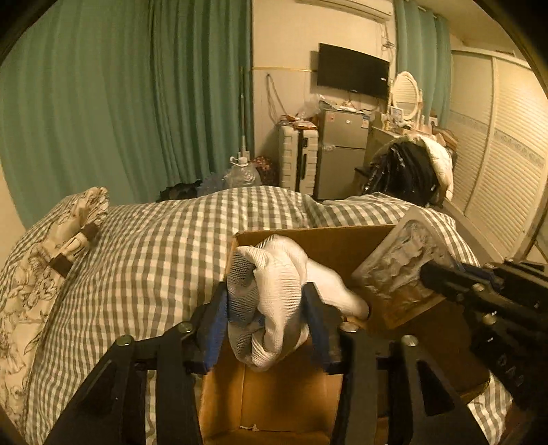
What's the 3D distance the spot at (375, 87) to the spot at (291, 188)? A rough figure will do. Don't use digits.
one hundred thirty-three centimetres
distance camera the spot at (208, 135)
A rough figure will do. Don't use digits.
one hundred eighty-one centimetres
Estimate the camera's range to the spot at (207, 109). A rough figure will do. Don't use digits.
one hundred sixty-six centimetres
Could you estimate how far the spot at (148, 274) is from the camera? A rough figure will do. Don't use digits.
twenty-three centimetres
What's the camera's distance to the spot at (291, 188)? A rough figure will do. Don't use digits.
one hundred sixty-nine centimetres
For this image, determine the depth of the spot at (175, 107). A rough figure will do. Don't use digits.
one hundred fifty-nine centimetres
The spot at (304, 64) is how far from the camera? A rough figure will do. Don't use digits.
one hundred thirty-nine centimetres
Is the spot at (375, 87) more distant from the camera than 90 centimetres?
yes
